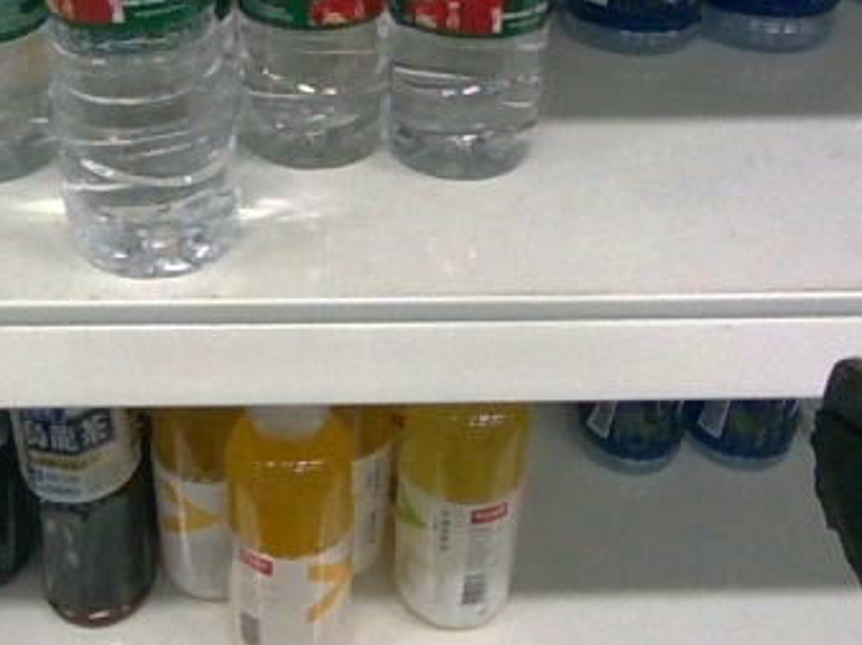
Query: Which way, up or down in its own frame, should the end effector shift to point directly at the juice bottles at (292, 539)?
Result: Down
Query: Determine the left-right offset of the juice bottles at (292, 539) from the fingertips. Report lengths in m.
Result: Left by 0.014 metres
